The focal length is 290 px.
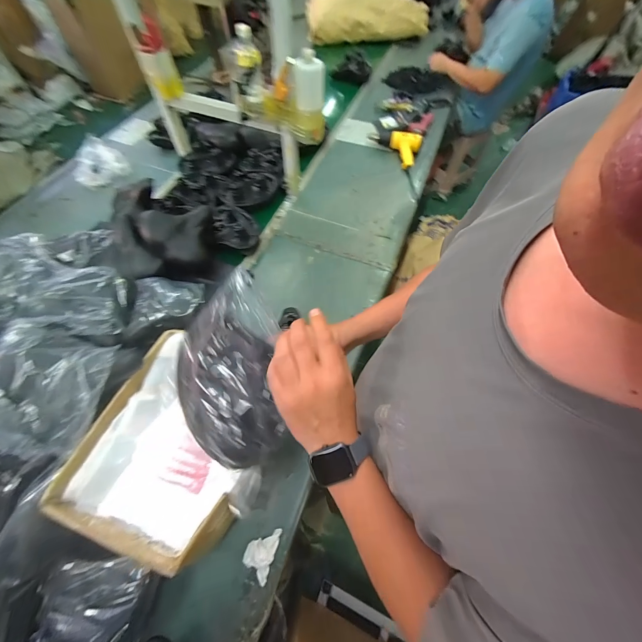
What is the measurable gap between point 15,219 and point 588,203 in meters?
1.764

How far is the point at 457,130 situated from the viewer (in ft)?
7.247

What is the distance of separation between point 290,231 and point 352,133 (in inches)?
29.29

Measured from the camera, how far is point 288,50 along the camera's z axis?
73.29 inches

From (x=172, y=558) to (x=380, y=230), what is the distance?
119.6 cm

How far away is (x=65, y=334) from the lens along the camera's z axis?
2.116ft

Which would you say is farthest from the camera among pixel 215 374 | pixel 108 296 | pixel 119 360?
pixel 108 296

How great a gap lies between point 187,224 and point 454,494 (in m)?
1.084

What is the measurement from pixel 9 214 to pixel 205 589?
154.7cm

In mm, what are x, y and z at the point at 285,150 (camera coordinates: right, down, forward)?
(-136, -649, 1087)

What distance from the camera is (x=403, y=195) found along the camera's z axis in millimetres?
1345

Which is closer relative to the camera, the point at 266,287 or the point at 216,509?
the point at 216,509

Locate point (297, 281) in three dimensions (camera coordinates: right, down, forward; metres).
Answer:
(-0.087, -0.150, 1.079)

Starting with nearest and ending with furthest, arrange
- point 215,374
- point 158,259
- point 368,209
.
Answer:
point 215,374, point 158,259, point 368,209

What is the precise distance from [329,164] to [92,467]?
144.0 centimetres

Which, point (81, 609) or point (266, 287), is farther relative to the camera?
point (266, 287)

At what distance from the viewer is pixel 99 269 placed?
2.632ft

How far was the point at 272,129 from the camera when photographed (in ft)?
3.426

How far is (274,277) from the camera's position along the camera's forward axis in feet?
3.526

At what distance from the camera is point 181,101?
3.543 ft

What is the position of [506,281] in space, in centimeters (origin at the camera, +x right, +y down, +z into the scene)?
(13.4, -2.8, 20.5)

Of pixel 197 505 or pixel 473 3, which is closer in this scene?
pixel 197 505

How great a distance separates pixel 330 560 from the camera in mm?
1233
